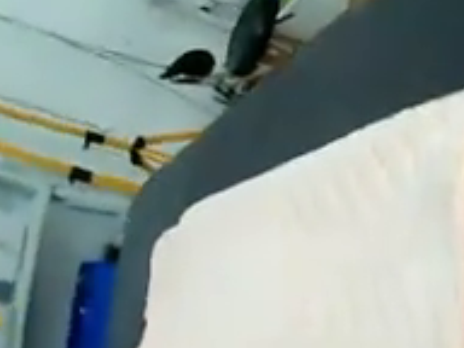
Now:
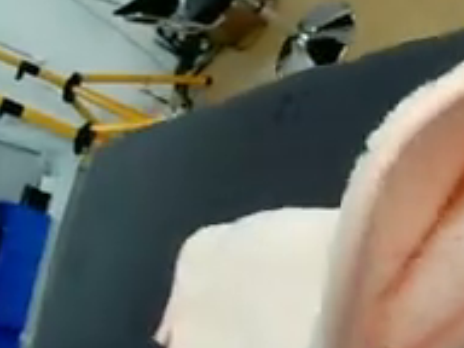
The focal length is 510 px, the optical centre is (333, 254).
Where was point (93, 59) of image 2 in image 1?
[154, 122]
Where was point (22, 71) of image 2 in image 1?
[88, 140]
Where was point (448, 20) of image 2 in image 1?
out of view
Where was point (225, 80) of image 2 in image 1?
hidden
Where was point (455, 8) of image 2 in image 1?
out of view
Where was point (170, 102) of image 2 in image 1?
hidden
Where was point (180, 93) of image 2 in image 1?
hidden
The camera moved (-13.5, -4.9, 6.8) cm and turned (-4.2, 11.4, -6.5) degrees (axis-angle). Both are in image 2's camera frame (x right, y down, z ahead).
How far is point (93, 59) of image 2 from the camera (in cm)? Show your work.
In image 1: (154, 122)
Lens distortion: too large to triangulate
Estimated depth ≈ 199.0 cm
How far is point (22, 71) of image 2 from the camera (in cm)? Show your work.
In image 1: (88, 140)
Lens distortion: too large to triangulate
Estimated depth ≈ 171.4 cm
